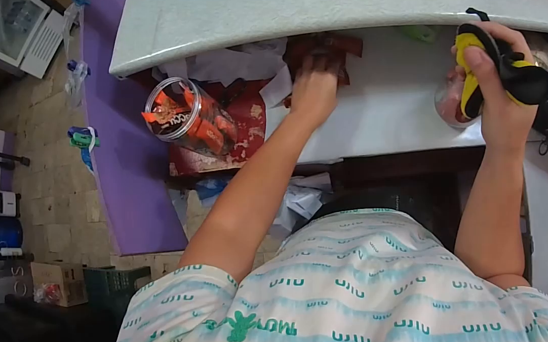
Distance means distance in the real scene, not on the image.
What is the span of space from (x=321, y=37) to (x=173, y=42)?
28.3cm

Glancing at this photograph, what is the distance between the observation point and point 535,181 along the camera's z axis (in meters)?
0.44

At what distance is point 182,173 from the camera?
62.7 centimetres

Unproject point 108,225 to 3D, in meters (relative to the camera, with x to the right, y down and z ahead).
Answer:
(-0.248, 0.075, 0.409)

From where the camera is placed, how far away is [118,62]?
0.45m

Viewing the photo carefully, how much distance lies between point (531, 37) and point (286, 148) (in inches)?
17.78

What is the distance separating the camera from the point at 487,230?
0.913 ft

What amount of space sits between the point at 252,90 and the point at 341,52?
0.19 meters

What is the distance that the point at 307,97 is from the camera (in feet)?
1.57

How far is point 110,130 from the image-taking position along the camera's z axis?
0.51 metres

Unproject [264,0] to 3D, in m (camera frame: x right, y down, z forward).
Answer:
(-0.022, -0.240, 0.395)

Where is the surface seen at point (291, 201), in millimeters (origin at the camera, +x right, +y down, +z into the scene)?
(38, 69, 696)

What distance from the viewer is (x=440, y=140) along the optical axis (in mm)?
499

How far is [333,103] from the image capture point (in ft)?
1.61

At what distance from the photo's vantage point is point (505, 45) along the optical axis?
0.18 m
